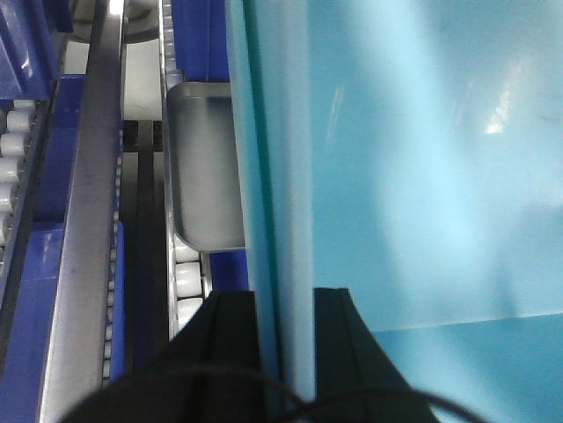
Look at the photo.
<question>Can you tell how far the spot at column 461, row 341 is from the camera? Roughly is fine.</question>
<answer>0.21 meters.</answer>
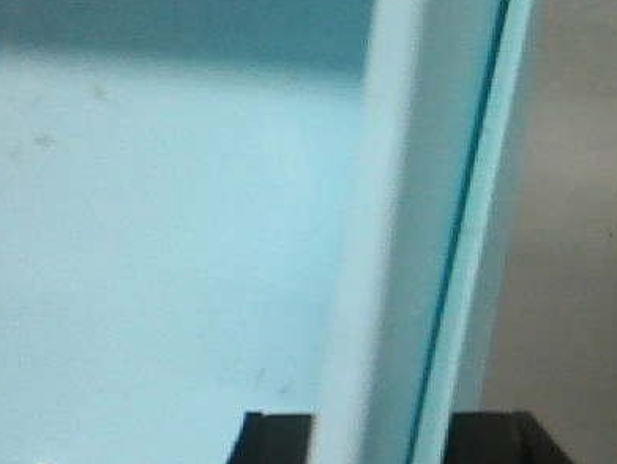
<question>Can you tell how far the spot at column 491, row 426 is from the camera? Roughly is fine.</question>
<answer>0.11 meters.</answer>
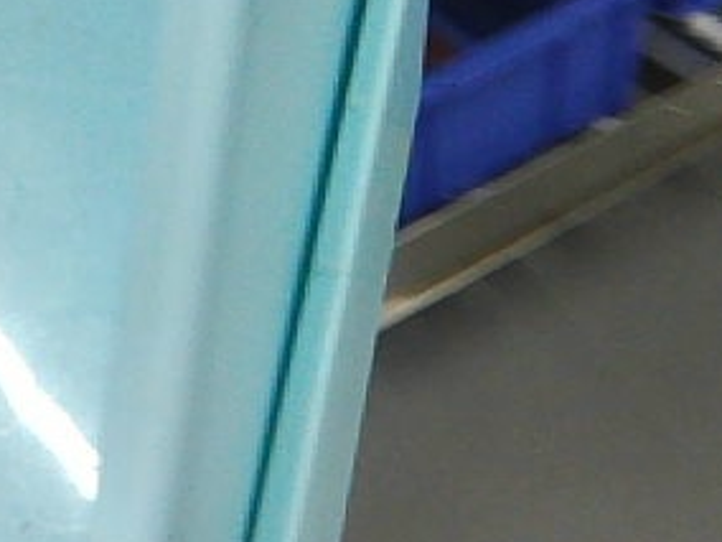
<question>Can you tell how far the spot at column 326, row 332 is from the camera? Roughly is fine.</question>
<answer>0.12 meters.</answer>
